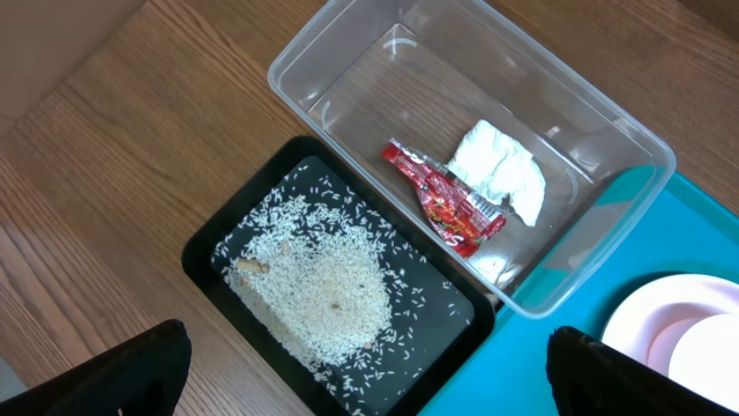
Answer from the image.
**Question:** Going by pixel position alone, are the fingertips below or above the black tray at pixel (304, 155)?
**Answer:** below

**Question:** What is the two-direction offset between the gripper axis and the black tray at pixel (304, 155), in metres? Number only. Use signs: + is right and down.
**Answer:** -0.075, 0.058

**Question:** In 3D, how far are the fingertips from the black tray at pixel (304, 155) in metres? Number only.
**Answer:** 0.346

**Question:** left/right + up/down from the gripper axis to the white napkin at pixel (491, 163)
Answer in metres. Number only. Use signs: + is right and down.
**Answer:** 0.119, 0.050

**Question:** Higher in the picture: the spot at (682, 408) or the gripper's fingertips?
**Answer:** the gripper's fingertips

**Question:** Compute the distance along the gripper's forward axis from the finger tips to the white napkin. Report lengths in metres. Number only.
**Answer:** 0.284

